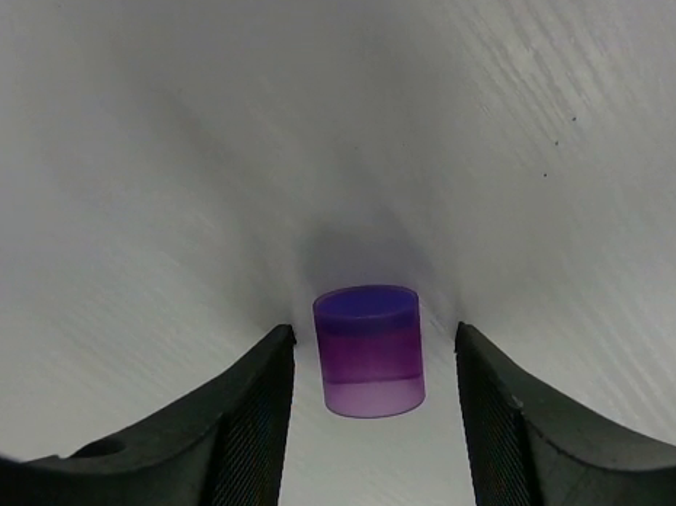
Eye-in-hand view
Operator: Where in the image do you see a stubby purple cap, and how far from the camera (in centimetres)?
Robot: (371, 349), 13.7 centimetres
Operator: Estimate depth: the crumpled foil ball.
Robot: I can't spot any crumpled foil ball.
Operator: Could you estimate how far point (518, 50) is from the camera?
Robot: Looks like 11.7 centimetres.
Operator: What distance is point (151, 207) from the camera at?
Robot: Around 13.9 centimetres.
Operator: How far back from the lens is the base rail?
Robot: I can't tell, because I don't see any base rail.
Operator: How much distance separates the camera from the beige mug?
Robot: I don't see a beige mug.
